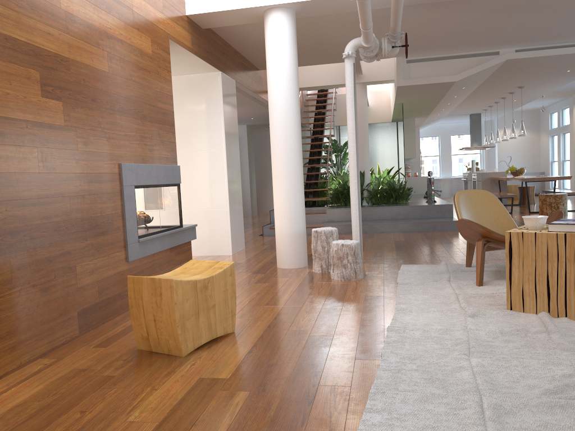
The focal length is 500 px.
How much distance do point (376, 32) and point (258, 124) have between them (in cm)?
679

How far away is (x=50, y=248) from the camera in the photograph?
287 centimetres

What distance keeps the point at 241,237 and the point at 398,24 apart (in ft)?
10.8

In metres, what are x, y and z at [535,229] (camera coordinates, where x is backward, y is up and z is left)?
(-3.15, -0.09, -1.57)

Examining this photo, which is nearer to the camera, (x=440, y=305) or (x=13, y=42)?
(x=13, y=42)

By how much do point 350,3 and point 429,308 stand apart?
10.5 feet

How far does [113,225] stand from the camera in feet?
11.7

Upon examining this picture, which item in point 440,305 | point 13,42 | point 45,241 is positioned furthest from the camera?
point 440,305

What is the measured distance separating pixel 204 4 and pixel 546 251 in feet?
12.8

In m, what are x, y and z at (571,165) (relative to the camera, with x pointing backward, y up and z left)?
(-13.49, 1.35, -7.69)

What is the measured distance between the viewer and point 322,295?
388 centimetres

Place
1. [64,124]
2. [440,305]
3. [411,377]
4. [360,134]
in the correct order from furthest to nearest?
[360,134]
[440,305]
[64,124]
[411,377]

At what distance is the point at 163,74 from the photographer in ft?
14.6

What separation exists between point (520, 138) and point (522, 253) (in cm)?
1469

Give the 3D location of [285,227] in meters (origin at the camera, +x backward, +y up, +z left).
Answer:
(-5.10, -0.12, 0.02)

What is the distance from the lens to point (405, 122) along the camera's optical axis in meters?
12.4

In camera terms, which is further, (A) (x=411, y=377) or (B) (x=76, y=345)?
(B) (x=76, y=345)

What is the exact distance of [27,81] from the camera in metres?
2.74

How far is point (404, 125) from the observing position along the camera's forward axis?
12.4m

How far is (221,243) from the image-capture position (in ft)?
20.6

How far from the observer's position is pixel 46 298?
111 inches

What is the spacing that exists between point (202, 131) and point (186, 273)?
140 inches

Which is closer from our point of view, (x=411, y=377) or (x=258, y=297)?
(x=411, y=377)
